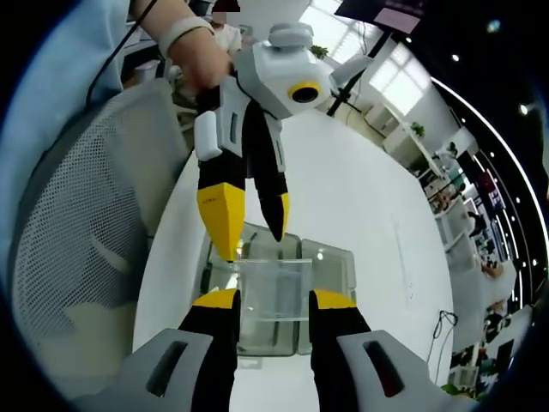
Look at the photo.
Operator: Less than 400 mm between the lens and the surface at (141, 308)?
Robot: Yes.
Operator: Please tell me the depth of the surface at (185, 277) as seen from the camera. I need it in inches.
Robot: 7.9 in.
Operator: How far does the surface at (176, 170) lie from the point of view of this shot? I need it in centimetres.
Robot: Looks like 27.6 cm.
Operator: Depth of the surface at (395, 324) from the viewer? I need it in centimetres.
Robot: Depth: 28.9 cm.
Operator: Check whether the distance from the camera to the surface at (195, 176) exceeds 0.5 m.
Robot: No.
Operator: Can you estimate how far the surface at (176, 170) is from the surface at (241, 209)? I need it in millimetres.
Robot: Roughly 241 mm.
